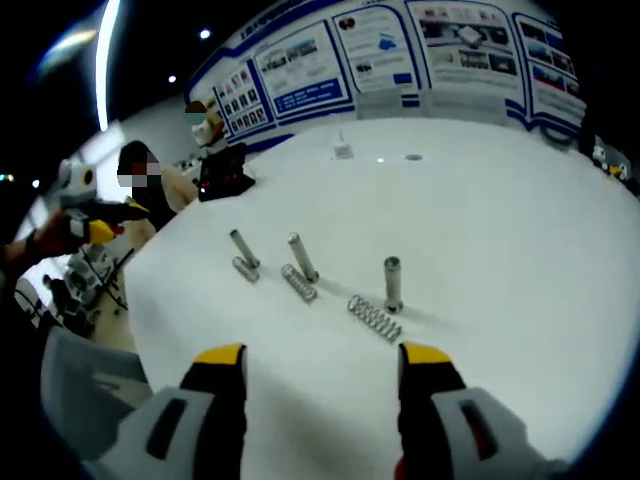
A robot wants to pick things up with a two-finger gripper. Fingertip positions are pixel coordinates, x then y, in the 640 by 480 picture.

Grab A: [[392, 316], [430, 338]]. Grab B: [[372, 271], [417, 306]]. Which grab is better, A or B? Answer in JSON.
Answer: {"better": "B", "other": "misses"}

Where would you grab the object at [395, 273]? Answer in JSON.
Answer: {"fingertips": [[372, 289], [414, 286]]}

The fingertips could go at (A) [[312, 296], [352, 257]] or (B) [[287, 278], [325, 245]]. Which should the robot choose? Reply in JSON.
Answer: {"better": "B", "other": "misses"}

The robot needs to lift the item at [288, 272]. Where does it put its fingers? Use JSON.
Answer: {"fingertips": [[282, 254], [320, 274]]}

